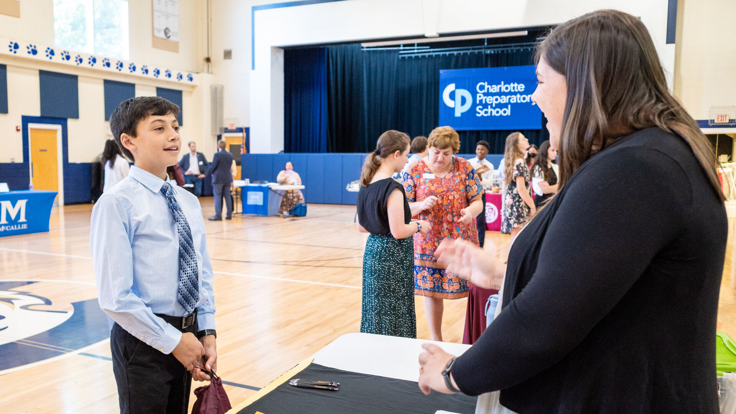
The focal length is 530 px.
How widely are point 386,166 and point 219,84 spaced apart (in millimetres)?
15520

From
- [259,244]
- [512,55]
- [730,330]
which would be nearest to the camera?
[730,330]

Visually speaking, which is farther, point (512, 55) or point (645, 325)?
point (512, 55)

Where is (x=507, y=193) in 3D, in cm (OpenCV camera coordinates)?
(164, -16, 621)

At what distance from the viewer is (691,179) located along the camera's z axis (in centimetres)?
79

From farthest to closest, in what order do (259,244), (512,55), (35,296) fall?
1. (512,55)
2. (259,244)
3. (35,296)

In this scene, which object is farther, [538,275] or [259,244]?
[259,244]

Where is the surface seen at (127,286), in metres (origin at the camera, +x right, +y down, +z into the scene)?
(-0.73, 0.24, 1.59)

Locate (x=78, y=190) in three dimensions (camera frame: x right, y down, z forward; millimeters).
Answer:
(-7832, -452, 14258)

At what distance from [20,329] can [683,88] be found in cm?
1372

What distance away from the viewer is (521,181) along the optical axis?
229 inches

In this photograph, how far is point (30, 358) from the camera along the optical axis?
11.4 ft

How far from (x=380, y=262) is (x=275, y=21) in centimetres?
1404

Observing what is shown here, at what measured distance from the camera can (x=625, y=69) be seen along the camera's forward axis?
0.86m

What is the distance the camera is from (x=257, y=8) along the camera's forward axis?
15945 mm

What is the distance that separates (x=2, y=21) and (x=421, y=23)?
1000 cm

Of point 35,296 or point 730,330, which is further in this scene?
point 35,296

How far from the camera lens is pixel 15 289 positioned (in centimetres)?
527

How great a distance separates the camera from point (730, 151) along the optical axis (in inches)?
492

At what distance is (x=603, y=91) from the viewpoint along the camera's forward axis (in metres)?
0.86

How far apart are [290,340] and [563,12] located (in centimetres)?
1121

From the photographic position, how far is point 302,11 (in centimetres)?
1520

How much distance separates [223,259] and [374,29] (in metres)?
9.30
